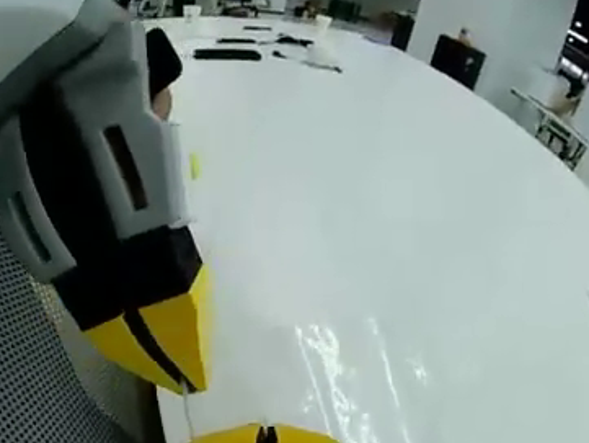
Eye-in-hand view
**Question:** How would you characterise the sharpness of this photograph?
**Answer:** The image is rather soft and lacks fine detail, particularly in the background.

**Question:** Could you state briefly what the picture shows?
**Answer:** The picture shows a close view from a gripper with yellow tips over a largely clear, shiny white table in an indoor workspace.

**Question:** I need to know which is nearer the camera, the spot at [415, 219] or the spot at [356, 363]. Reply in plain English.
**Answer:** Between the spot at [415, 219] and the spot at [356, 363], the one that comes first in depth is the spot at [356, 363].

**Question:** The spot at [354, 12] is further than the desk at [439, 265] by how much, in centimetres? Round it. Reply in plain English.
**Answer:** The spot at [354, 12] is more remote from the camera than the desk at [439, 265] by 430 centimetres.

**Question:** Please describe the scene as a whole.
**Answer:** A glossy white tabletop fills most of the view, with grey, black and yellow gripper parts at the left and a yellow tip at the bottom edge. Several dark, elongated items and pale cup-like objects rest towards the far end of the table. Beyond it, an indoor space with a pale pillar and assorted furnishings is visible.

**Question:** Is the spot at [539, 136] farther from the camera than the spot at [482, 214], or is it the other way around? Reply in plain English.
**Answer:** Depth comparison of the spot at [539, 136] and the spot at [482, 214]: the farther is the spot at [539, 136].

